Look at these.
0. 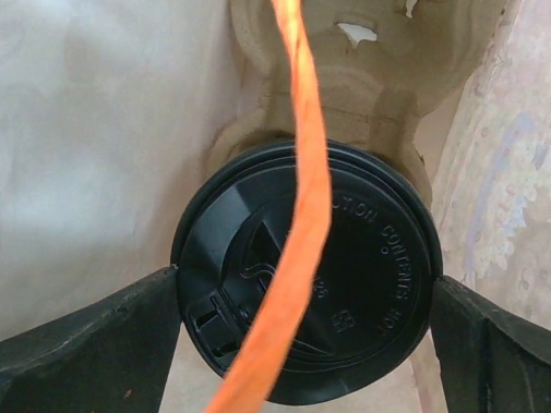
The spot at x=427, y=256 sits 12.9 cm from the camera.
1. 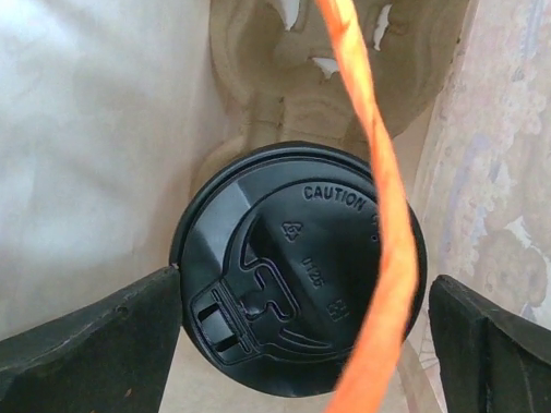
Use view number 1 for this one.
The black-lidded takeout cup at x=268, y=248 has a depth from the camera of 14.4 cm.
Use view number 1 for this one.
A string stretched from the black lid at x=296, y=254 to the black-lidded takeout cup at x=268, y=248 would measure 0.8 cm.
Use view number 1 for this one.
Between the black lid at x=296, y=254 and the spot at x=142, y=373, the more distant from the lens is the black lid at x=296, y=254.
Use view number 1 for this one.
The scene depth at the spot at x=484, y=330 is 9.2 cm.
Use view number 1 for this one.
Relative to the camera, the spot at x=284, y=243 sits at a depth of 14.3 cm.
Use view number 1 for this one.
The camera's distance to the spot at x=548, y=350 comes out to 7.7 cm.
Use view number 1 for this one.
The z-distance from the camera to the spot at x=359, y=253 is 13.9 cm.
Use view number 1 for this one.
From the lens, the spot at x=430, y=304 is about 13.8 cm away.
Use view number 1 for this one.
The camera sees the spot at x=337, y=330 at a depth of 14.2 cm.
